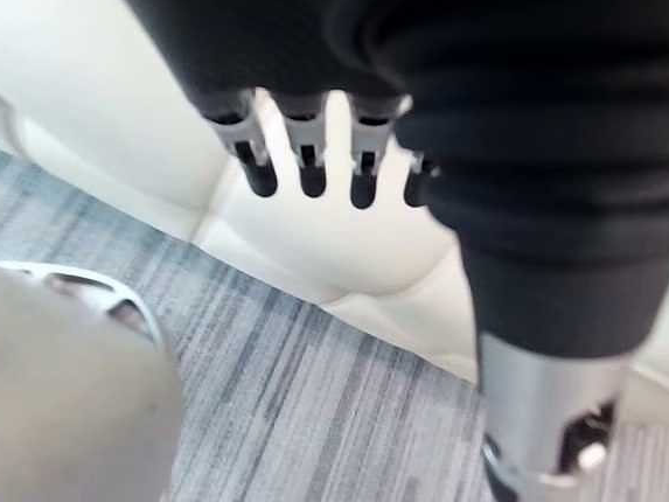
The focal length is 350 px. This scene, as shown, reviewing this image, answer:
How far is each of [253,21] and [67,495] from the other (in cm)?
16.8

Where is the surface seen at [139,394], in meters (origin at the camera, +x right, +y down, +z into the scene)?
(-0.096, 0.071, 0.174)

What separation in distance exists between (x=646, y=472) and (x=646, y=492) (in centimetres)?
5.7

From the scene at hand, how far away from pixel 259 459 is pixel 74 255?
0.411 m

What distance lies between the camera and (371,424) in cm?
65.6

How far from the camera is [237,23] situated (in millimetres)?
66

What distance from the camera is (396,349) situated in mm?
703

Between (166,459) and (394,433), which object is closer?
(166,459)

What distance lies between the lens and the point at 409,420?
693 millimetres

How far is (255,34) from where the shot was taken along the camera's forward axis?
0.217 ft

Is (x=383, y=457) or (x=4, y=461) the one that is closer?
(x=4, y=461)

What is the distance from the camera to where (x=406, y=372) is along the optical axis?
0.705 m

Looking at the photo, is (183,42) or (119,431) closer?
(183,42)

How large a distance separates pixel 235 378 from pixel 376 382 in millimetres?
271

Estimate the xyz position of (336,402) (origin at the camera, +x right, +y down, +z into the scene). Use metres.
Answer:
(0.004, 0.278, 0.630)

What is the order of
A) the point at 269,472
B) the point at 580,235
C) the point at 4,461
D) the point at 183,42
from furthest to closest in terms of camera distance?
the point at 269,472
the point at 4,461
the point at 183,42
the point at 580,235

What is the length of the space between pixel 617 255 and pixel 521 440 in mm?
44

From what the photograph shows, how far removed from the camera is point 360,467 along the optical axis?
0.634 meters

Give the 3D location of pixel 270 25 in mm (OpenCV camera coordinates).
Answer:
(-11, -38, 63)

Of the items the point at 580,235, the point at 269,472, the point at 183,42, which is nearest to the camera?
the point at 580,235

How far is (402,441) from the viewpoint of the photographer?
68.0 centimetres

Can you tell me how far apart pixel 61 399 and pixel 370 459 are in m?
0.633

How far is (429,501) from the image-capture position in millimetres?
688
